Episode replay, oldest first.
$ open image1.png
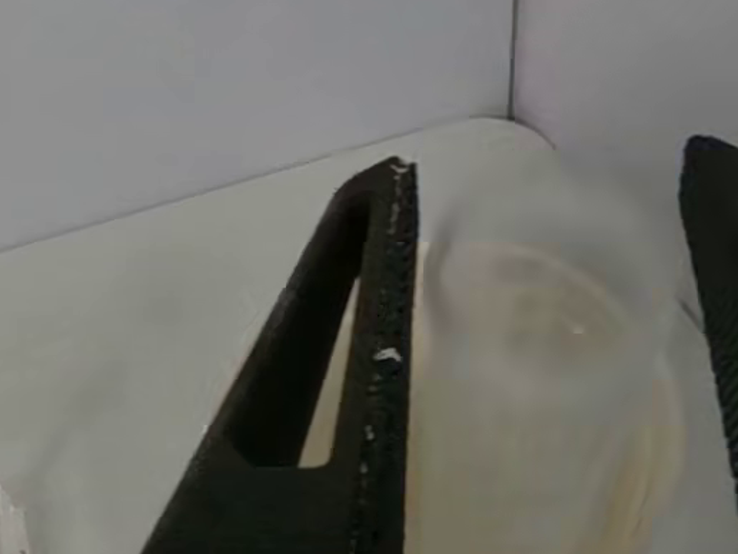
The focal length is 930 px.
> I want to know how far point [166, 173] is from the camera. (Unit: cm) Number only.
32.6
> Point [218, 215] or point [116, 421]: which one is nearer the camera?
point [116, 421]
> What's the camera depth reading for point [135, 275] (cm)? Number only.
31.1
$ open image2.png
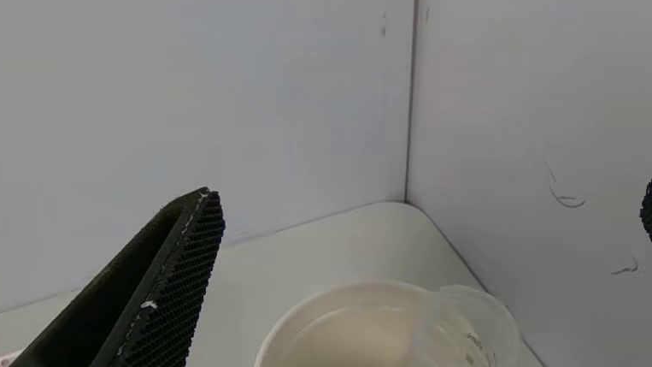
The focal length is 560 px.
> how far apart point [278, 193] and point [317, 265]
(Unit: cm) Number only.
5.0
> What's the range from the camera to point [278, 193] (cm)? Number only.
34.7
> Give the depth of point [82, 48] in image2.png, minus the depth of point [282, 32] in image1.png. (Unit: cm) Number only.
-4.0
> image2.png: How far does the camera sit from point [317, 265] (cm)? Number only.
34.1
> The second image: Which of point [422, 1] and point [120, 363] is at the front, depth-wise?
point [120, 363]
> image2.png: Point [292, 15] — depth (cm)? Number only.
28.5
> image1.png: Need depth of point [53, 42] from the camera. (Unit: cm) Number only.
27.8
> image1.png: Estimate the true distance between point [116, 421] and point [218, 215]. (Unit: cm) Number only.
8.3
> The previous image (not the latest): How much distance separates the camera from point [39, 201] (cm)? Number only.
31.5
